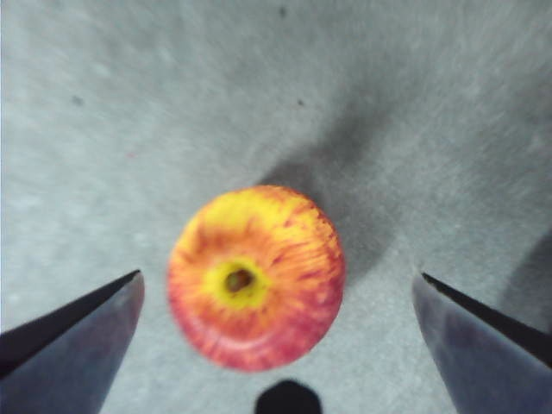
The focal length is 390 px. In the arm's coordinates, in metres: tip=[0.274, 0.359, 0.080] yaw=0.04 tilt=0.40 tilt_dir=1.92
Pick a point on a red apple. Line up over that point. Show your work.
Red apple: pixel (255, 277)
Going straight down, the gripper lands at: (283, 278)
Gap right in the picture: about -0.011 m
Gap up in the picture: about -0.001 m
Picture right, in the arm's axes = (cos(yaw), sin(yaw)) = (cos(0.04), sin(0.04)) = (0.999, 0.040)
Picture up, in the arm's axes = (-sin(yaw), cos(yaw)) = (-0.040, 0.999)
Move = gap right * picture right + gap up * picture up = -0.011 * (0.999, 0.040) + (-0.001) * (-0.040, 0.999) = (-0.011, -0.001) m
Target = tip + move = (0.274, 0.359) + (-0.011, -0.001) = (0.263, 0.358) m
Length of the move = sqrt((-0.011)^2 + (-0.001)^2) = 0.011 m
Lined up already (within 0.02 m)? 0.011 < 0.02, so yes
